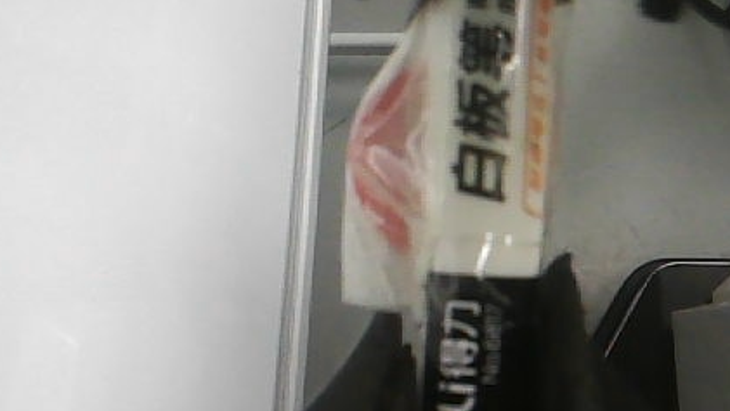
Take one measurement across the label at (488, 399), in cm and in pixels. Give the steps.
Actual span ≈ 1.2 cm
Edges: (422, 395), (524, 402)
Span in the image = √((524 - 422)² + (402 - 395)²) = 102 px
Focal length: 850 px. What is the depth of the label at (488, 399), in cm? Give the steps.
Distance = focal length × actual span / span in the image = 850 × 1.2 / 102 = 10.0 cm
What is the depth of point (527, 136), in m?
0.105
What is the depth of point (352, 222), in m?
0.119
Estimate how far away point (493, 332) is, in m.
0.102
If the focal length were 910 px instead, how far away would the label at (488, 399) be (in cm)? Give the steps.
Distance = focal length × actual span / span in the image = 910 × 1.2 / 102 = 10.7 cm
